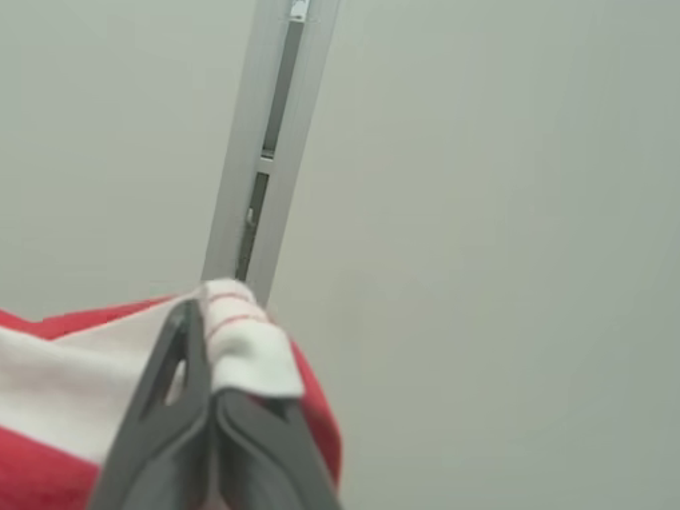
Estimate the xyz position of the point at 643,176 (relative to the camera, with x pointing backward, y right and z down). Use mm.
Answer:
(-572, 230, -60)

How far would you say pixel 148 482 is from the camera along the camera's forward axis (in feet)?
0.230

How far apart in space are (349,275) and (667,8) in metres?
0.308

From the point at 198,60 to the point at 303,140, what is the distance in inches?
4.53

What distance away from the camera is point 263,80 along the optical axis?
1.862ft

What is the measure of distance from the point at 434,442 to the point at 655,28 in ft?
1.185

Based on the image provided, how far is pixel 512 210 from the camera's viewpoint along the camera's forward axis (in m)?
0.581

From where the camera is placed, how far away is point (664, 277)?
0.584 meters

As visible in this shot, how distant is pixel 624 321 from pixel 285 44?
355 millimetres

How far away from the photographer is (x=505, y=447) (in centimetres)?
58.3

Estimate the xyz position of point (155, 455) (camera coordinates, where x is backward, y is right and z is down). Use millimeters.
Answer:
(-74, -21, 23)

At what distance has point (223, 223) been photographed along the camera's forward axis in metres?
0.582

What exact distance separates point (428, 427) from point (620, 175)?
0.251m

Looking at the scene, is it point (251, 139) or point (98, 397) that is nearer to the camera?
point (98, 397)

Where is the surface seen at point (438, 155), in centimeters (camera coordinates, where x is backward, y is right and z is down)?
(-57.4, 7.9, -8.1)

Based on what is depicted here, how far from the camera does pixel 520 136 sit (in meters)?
0.569

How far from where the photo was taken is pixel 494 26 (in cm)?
55.2

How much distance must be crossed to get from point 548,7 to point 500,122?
9.0 cm

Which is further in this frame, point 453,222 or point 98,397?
point 453,222

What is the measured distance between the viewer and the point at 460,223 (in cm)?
58.4
